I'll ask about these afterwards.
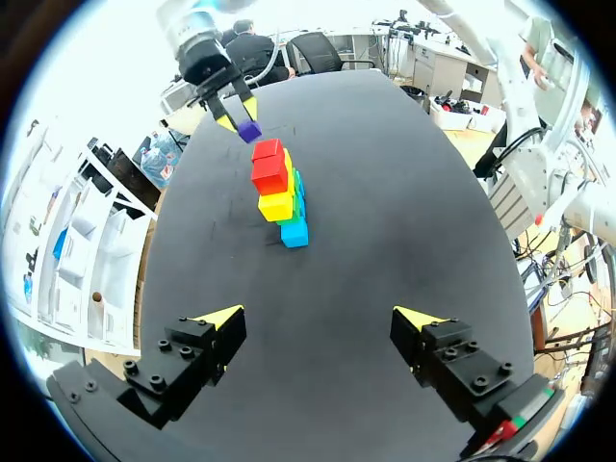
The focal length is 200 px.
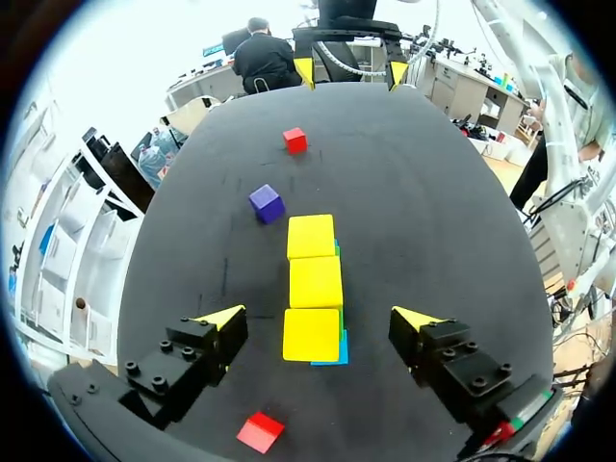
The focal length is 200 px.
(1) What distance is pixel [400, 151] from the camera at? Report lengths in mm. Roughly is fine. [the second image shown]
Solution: About 303 millimeters.
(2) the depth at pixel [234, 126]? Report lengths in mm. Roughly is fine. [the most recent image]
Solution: It's 405 millimeters away.
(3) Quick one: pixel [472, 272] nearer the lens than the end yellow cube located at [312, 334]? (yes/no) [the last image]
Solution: No.
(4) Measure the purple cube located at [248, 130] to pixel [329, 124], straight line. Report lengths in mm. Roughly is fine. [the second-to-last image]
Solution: Estimated: 201 millimeters.
